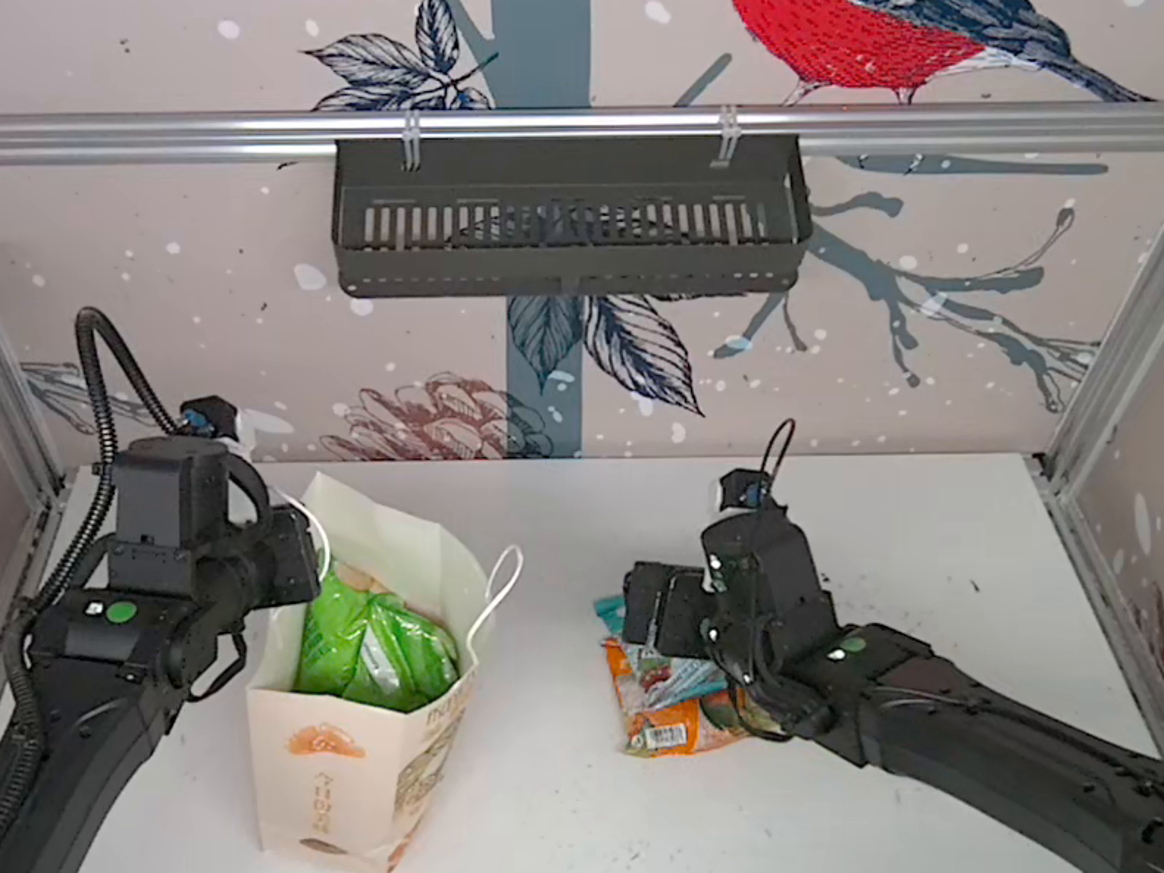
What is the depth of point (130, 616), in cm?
56.7
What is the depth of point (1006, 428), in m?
1.219
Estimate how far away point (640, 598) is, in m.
0.814
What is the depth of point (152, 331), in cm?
112.9
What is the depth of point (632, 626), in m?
0.825
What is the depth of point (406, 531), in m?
0.832
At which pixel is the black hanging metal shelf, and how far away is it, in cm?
(484, 224), 106.8 cm
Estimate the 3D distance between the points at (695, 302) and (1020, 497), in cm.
44.0
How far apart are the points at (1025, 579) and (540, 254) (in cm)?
61.1
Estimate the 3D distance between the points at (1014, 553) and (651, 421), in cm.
41.9
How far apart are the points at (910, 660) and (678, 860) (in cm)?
36.8
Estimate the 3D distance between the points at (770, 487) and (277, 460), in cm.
66.1
